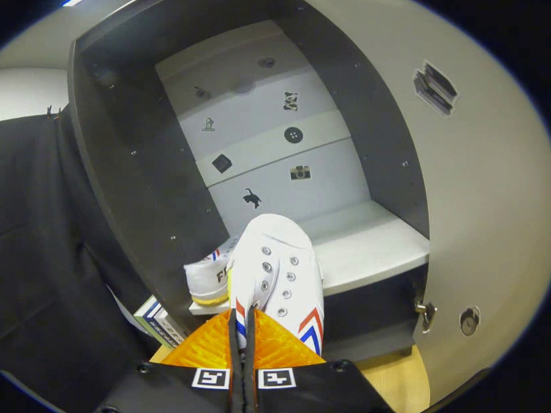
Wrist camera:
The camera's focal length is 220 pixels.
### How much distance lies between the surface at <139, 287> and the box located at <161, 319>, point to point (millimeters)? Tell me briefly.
I'd say 441 millimetres.

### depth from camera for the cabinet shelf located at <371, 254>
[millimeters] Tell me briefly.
I'd say 267 millimetres.

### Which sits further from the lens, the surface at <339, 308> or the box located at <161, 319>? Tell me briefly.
I'd go with the surface at <339, 308>.

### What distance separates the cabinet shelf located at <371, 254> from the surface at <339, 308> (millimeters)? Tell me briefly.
I get 206 millimetres.

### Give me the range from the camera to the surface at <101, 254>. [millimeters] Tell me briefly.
Its depth is about 625 millimetres.

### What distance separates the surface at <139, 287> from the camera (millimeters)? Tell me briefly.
Estimated at 649 millimetres.

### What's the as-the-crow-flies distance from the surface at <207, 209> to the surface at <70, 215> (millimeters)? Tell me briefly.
It's about 661 millimetres.

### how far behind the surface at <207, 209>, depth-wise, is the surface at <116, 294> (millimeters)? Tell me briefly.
The surface at <116, 294> sits 228 millimetres further back.

